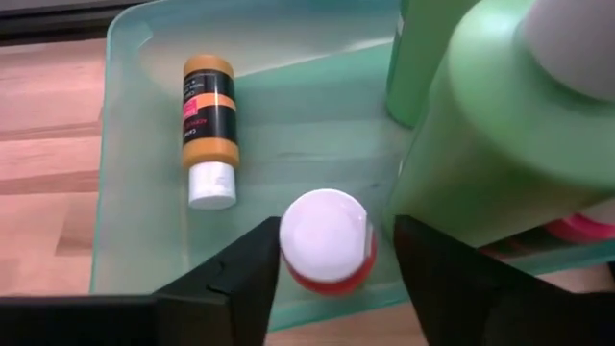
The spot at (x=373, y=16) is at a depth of 9.4 in.
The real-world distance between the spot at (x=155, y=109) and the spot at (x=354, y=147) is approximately 6.0 in.
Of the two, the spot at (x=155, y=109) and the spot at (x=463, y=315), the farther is the spot at (x=155, y=109).
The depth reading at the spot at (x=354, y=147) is 8.3 in.
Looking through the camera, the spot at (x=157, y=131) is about 9.0 in away.
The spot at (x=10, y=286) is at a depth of 7.8 in.
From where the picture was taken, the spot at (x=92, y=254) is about 7.9 in away.
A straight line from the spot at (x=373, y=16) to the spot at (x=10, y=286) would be 12.3 in long.
